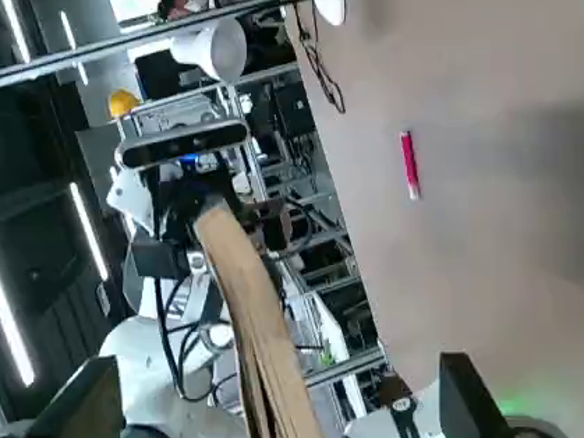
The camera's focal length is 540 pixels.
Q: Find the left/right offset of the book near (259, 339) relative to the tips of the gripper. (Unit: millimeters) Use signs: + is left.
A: 12
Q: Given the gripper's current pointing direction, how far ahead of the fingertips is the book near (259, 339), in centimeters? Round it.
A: 5
